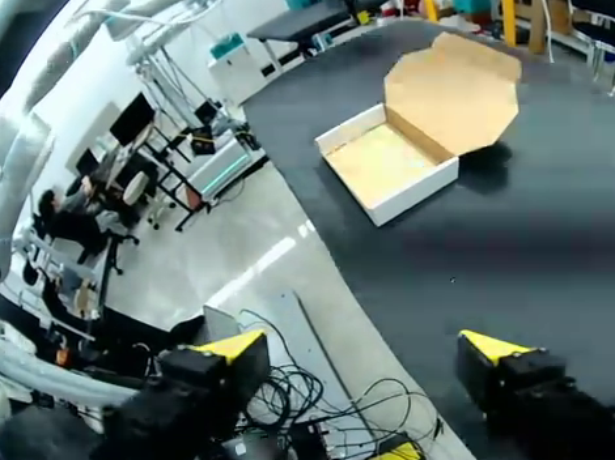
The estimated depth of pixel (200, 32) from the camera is 2.23 metres.
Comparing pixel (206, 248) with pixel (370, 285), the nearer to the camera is pixel (370, 285).
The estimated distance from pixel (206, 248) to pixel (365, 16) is 1.63 metres.
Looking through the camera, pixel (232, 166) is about 1.81 metres away.
